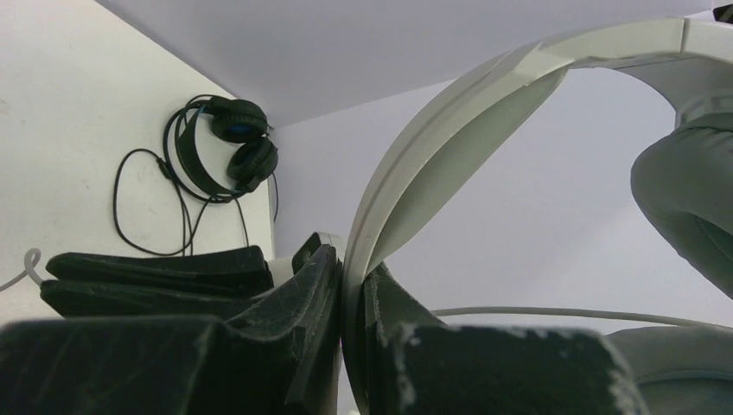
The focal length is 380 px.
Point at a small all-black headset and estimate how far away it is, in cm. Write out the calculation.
Position in the image: (240, 127)
Endpoints: (163, 145), (276, 154)
Apparent size = sqrt((276 - 163)**2 + (154 - 145)**2) = 113 px
Real size ~ 19.8 cm
Distance = focal length * real size / apparent size = 380 * 19.8 / 113 = 66.6 cm
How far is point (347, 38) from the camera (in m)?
0.672
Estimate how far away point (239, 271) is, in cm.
25.8
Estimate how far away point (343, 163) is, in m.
0.891
